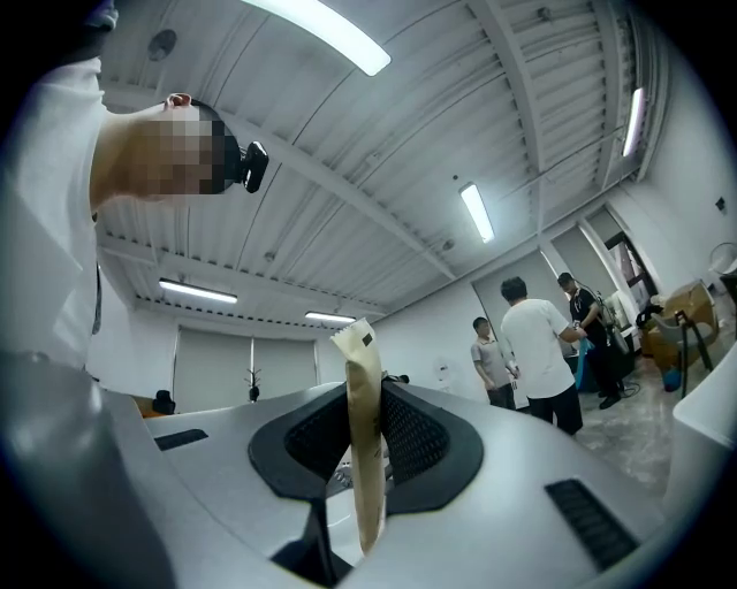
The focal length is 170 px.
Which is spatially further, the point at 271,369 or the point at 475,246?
the point at 271,369

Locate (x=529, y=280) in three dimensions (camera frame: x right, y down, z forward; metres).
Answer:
(2.974, -0.304, 2.577)

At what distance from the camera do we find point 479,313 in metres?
3.10

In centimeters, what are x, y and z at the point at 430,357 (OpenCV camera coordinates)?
(130.8, 133.2, 356.8)

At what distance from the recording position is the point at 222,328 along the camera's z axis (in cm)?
323.7

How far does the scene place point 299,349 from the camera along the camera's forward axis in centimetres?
449.0

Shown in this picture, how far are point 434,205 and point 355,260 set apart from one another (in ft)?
4.45

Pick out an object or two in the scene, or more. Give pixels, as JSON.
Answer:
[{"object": "packet", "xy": [364, 472]}]

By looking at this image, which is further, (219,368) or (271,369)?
(271,369)

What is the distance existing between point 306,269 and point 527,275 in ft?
12.95

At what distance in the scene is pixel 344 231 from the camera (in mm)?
2073

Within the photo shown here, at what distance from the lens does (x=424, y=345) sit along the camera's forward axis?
372.7 cm

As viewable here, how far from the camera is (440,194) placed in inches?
71.17

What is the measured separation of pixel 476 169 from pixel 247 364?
5511 millimetres

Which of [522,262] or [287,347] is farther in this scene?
[287,347]

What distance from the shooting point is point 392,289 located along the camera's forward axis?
3.66 meters

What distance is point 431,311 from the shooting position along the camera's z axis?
3810mm

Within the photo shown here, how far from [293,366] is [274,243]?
11.349ft
